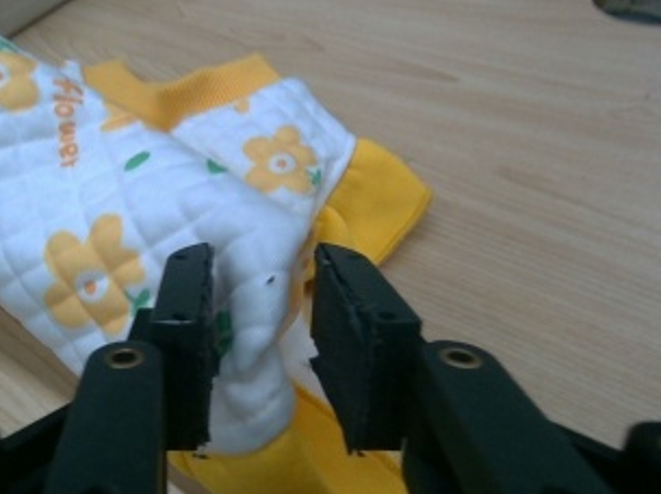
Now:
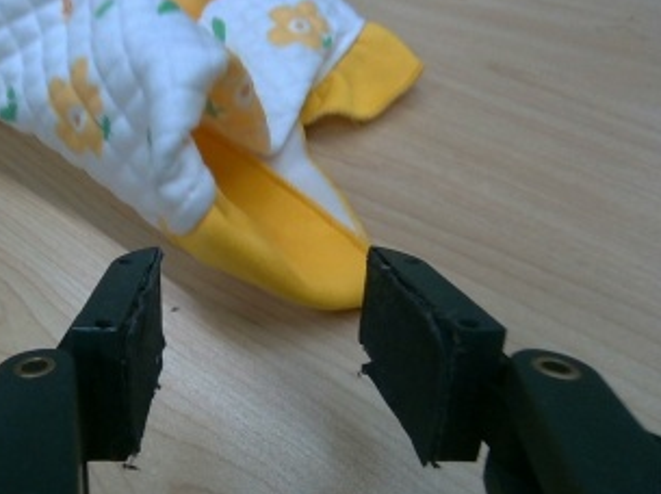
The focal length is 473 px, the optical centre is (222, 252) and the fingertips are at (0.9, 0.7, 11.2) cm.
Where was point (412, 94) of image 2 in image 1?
[422, 222]
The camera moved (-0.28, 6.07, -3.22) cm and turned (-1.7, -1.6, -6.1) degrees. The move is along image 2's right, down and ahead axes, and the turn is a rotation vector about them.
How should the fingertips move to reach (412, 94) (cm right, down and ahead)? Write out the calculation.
Same point in image 1: (422, 222)
Lens distortion: small
Corrected for the turn = (422, 222) rotated by (1.7, 1.6, 6.1) degrees = (441, 230)
Disparity in y = 230 - 94 = 136 px
Pixels from centre = 230 - 252 = -22 px
Depth = (focal length · move down - pixels from centre · move ahead) / disparity = (473 · 6.07 - (-22) · (-3.22)) / 136 = (2871.11 - 70.84) / 136 = 2800.27 / 136 = 20.6 cm
Right of the camera ≈ 8.4 cm
Down from the camera ≈ -7.0 cm
From the fingertips = (right, down, depth) - fingertips = (8.4, -7.0, 20.6) - (0.9, 0.7, 11.2) = (7.5, -7.7, 9.4) cm
Is that point where the fingertips would close? no
